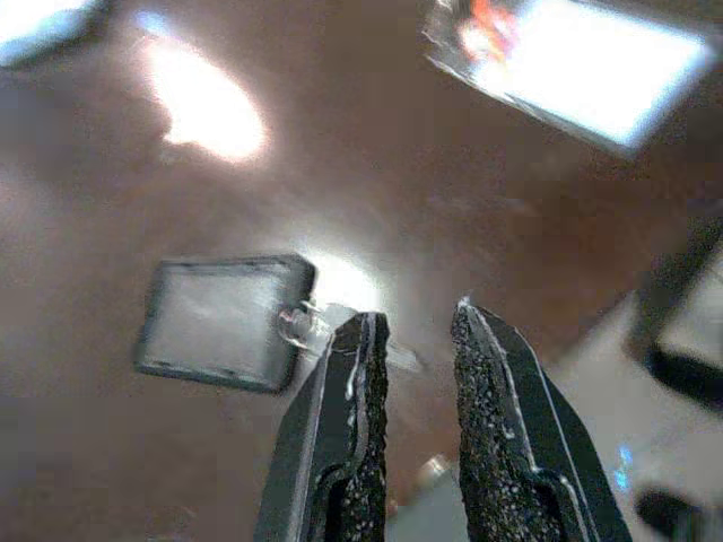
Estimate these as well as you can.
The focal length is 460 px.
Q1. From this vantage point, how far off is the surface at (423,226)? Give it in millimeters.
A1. 220

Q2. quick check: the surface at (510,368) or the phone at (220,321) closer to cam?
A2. surface at (510,368)

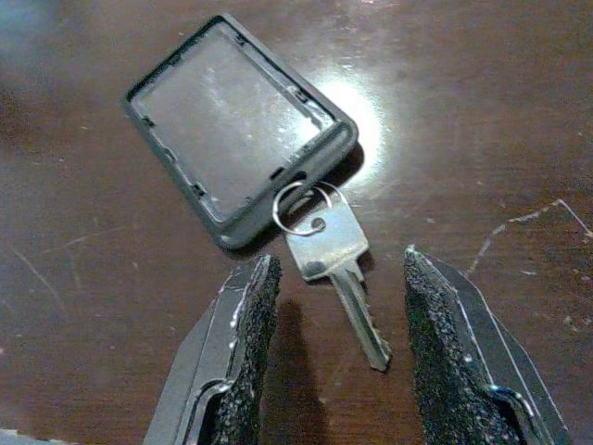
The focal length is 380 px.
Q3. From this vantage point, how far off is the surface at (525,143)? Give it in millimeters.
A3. 126

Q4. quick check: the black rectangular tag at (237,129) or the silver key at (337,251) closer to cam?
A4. silver key

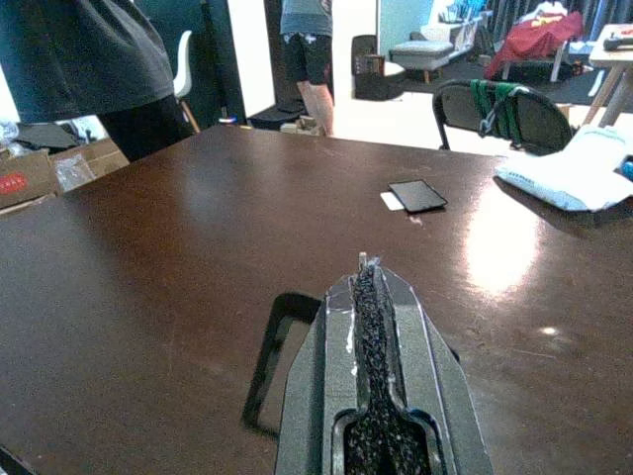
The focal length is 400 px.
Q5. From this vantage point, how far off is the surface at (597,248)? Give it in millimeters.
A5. 445

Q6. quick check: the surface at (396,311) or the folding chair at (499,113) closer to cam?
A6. surface at (396,311)

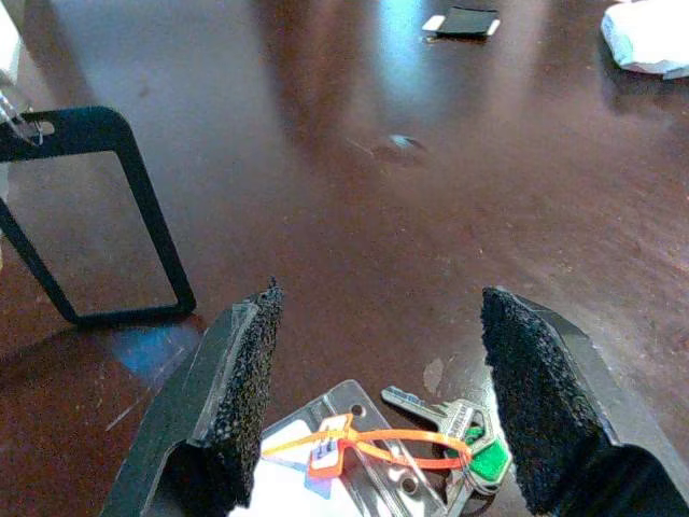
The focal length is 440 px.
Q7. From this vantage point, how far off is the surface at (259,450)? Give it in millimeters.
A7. 84

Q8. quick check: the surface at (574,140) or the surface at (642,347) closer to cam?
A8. surface at (642,347)

